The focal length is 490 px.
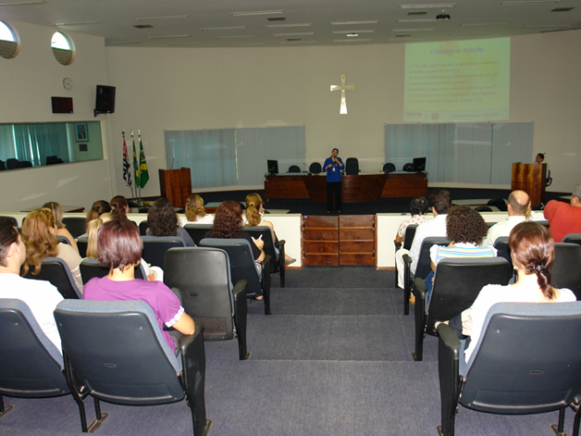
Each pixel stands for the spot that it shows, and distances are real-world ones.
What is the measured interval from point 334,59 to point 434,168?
14.0 ft

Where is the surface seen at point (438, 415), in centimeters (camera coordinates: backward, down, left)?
(-257, 104, -78)

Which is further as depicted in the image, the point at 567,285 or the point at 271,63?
the point at 271,63

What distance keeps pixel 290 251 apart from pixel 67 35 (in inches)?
323

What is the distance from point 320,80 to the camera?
1420 cm

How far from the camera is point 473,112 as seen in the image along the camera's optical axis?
43.9 feet

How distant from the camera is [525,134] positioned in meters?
13.4

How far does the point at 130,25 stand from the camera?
1024cm

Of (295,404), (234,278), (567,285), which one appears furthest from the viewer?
(234,278)

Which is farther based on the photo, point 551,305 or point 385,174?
point 385,174

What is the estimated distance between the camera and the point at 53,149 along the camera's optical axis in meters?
11.1

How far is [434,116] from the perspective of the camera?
13.7 m

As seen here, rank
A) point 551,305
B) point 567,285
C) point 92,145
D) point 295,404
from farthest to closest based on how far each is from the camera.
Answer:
point 92,145 > point 567,285 > point 295,404 > point 551,305

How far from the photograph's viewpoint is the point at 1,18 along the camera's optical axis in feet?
30.6

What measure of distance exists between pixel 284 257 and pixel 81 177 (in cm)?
812

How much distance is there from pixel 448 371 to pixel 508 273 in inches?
40.4

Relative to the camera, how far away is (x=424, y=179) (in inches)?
511

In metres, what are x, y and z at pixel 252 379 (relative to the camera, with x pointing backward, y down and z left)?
(-3.01, 0.99, 0.23)

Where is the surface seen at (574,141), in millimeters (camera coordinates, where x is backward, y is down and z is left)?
(-12901, -2037, -7531)

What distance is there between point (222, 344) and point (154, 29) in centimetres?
887

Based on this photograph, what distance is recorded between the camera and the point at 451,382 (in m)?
2.17

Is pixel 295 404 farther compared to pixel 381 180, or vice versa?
pixel 381 180

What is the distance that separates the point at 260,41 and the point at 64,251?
33.9 feet
